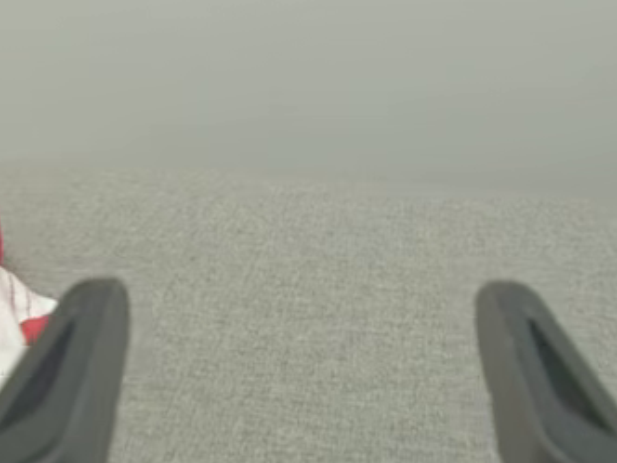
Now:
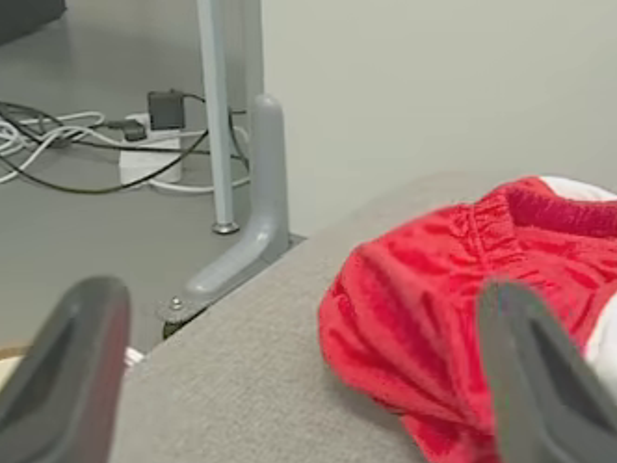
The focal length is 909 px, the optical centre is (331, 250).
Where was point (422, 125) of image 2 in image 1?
out of view
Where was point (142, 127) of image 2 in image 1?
out of view
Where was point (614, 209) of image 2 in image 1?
out of view
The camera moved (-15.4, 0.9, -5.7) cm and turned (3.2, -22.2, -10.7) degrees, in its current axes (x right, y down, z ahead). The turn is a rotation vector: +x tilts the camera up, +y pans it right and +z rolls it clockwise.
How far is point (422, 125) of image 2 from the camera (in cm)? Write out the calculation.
Match in image 1: out of view, so can't triangulate
Estimated depth ≈ 92.2 cm
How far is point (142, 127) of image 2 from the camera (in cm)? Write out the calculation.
Match in image 1: out of view, so can't triangulate
Estimated depth ≈ 148.0 cm
